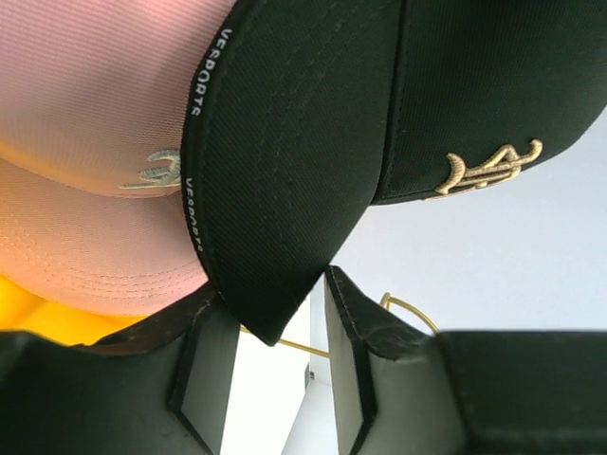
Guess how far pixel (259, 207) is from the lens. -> As far as I can tell, pixel (259, 207) is 10.8 centimetres from the camera.
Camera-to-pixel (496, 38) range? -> The image puts pixel (496, 38) at a depth of 11.5 centimetres.
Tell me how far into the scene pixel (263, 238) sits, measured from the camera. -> The estimated depth of pixel (263, 238) from the camera is 11.3 centimetres.
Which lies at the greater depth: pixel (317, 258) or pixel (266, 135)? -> Measured from the camera, the farther of pixel (317, 258) and pixel (266, 135) is pixel (317, 258).
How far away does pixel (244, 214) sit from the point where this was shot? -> The estimated depth of pixel (244, 214) from the camera is 10.6 centimetres.
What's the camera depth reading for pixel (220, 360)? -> The distance from the camera to pixel (220, 360) is 10.7 centimetres.
